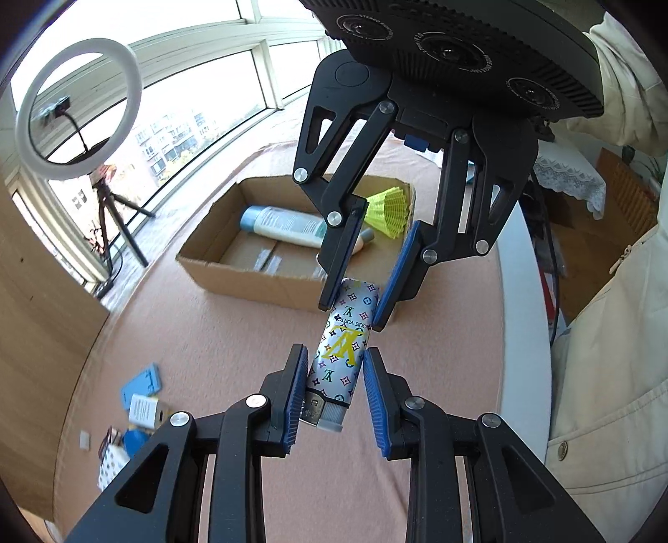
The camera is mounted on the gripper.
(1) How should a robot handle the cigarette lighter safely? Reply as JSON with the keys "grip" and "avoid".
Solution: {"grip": "hold the body gently from the sides", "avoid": "squeezing hard, pressing the ignition or bringing it near heat"}
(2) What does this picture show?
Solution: Two black robotic grippers hold a patterned lighter between them above a pink-covered table with an open cardboard box, beside large windows and a ring light.
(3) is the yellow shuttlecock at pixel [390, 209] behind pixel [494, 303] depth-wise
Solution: yep
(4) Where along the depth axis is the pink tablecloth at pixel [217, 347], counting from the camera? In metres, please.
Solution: around 0.263 m
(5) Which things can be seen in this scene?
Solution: Grippers, lighter, cardboard box, bottle, shuttlecock, ring light, tripod, windows
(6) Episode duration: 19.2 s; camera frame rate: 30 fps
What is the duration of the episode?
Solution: The episode lasts 19.2 s.
